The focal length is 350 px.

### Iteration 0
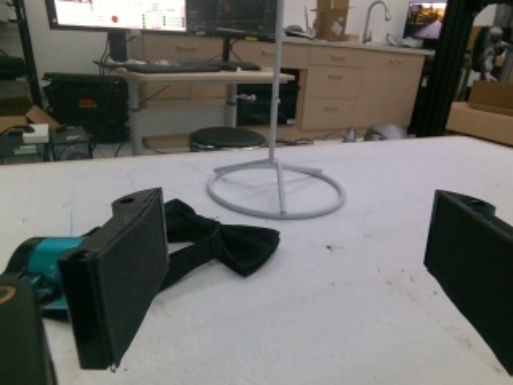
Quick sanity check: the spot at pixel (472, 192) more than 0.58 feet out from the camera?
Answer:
yes
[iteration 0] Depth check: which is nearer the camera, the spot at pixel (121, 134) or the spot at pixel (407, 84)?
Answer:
the spot at pixel (121, 134)
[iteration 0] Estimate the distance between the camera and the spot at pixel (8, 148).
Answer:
4.3 feet

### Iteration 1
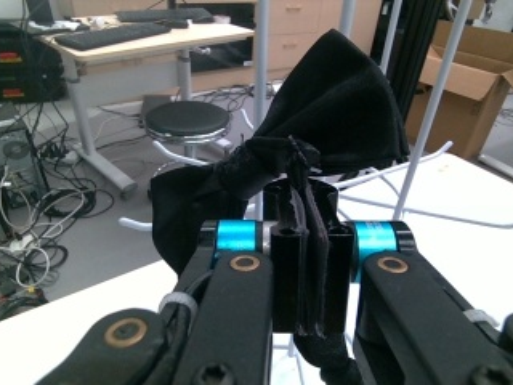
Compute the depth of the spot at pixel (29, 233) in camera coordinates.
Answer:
4.4 feet
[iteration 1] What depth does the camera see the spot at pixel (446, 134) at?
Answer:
6.6 feet
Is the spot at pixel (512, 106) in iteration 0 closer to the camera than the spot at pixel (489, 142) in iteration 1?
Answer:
yes
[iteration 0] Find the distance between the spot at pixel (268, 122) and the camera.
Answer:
9.7 feet
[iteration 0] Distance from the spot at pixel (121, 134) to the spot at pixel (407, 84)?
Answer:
9.0 feet
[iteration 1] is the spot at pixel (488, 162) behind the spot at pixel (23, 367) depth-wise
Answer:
yes
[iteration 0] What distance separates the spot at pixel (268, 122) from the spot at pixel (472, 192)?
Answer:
8.7 feet
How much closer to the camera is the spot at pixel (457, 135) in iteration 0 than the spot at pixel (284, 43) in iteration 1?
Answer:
3.0 feet
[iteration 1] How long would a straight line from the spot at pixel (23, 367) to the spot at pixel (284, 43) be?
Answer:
9.8 feet
